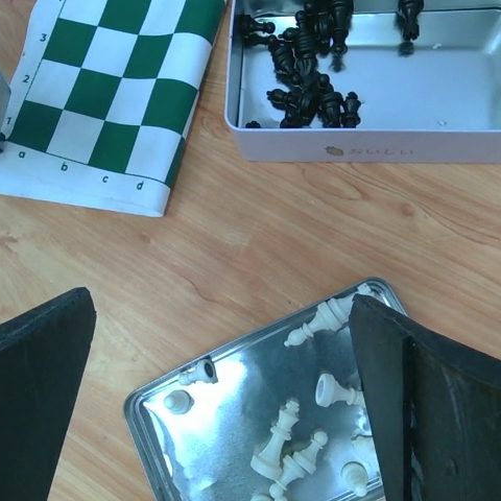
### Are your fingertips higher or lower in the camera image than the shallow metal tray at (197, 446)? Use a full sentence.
In the camera image, the fingertips appear higher than the shallow metal tray at (197, 446).

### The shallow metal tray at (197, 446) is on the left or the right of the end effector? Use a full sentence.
With respect to the fingers, the shallow metal tray at (197, 446) is located on the left.

